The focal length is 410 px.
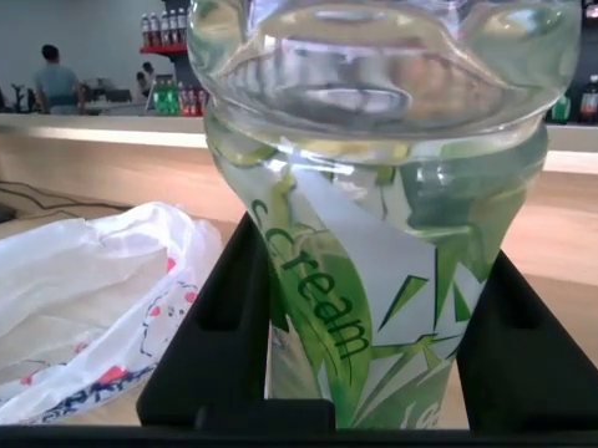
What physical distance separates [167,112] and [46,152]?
1.414m

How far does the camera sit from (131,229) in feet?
1.743

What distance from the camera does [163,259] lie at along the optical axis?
544mm

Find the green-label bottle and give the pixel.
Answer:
[376,250]

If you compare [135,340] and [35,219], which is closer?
[135,340]

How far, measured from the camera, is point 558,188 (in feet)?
1.458

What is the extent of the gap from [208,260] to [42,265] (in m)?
0.205

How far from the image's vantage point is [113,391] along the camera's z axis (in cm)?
34.0

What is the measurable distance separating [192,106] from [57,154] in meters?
1.419

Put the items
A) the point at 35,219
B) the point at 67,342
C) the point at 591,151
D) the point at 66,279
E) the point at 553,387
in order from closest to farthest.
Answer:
1. the point at 553,387
2. the point at 591,151
3. the point at 67,342
4. the point at 66,279
5. the point at 35,219

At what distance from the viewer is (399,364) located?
8.7 cm

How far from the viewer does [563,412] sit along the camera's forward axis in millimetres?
60

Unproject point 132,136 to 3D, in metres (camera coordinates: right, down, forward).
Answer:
(-0.245, -0.130, 0.622)

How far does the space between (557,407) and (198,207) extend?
727 millimetres

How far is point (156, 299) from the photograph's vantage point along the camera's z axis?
37.1cm

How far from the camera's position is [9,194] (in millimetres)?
991

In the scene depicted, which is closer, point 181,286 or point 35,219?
point 181,286

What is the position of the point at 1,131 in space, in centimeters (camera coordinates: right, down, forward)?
(-56.1, -17.6, 81.0)
